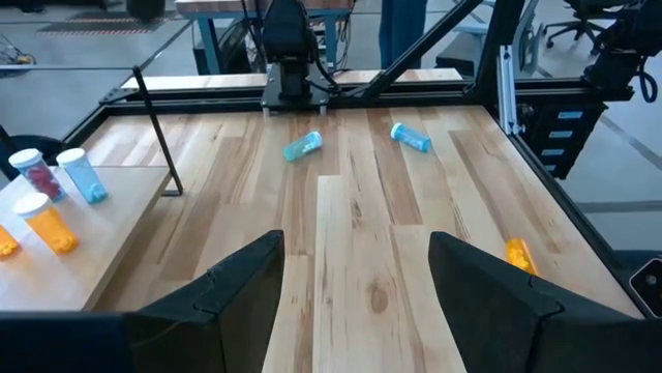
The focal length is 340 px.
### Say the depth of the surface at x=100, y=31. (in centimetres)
Approx. 380 cm

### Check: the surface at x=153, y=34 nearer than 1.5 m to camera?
No

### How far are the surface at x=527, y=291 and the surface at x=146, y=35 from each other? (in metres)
Approx. 4.46 m

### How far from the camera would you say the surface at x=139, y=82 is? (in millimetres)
Approx. 366 mm

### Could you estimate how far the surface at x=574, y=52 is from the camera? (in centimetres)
Approx. 307 cm

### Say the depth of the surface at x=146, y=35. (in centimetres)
Approx. 363 cm

